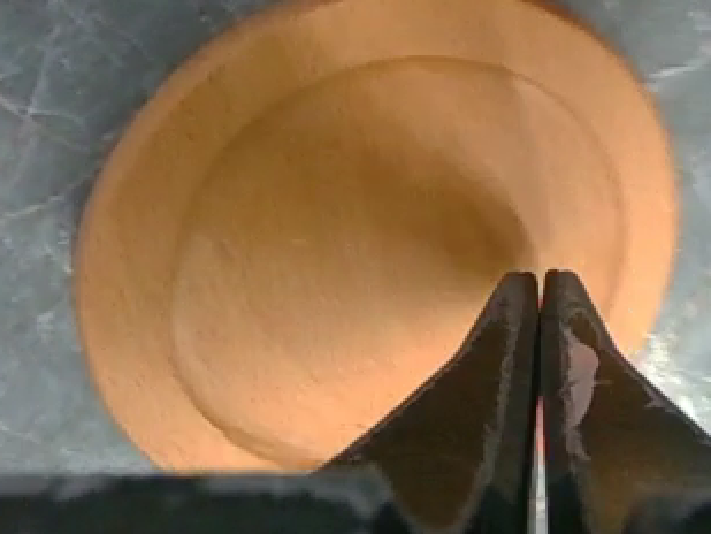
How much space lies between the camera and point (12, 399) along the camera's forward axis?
152mm

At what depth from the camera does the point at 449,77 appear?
0.135 metres

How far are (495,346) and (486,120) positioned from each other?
4.0 centimetres

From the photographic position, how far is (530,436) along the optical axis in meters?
0.098

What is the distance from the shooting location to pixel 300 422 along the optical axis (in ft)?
0.519

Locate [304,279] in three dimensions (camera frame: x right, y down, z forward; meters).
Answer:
(-0.006, 0.002, 0.146)

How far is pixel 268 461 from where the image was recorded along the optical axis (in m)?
0.159

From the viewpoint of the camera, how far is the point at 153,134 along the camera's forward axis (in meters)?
0.131

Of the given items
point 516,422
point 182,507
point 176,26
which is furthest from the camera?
point 176,26

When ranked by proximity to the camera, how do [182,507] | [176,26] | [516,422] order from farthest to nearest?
1. [176,26]
2. [516,422]
3. [182,507]

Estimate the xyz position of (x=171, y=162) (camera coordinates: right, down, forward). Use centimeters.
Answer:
(-2.3, -1.4, 13.4)

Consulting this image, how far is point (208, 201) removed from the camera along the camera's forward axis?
0.137 m

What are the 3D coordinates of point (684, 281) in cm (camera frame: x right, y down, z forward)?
(5.9, 0.3, 17.2)

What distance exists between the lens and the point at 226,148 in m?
0.134

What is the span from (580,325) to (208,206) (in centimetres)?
5.2

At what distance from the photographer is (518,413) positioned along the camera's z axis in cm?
9.6

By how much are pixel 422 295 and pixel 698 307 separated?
57mm

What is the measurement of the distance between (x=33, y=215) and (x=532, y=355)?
0.224ft

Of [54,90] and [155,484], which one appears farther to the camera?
[54,90]

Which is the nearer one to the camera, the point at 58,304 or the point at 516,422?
the point at 516,422

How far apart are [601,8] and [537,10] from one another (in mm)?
15

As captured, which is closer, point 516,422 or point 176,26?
point 516,422
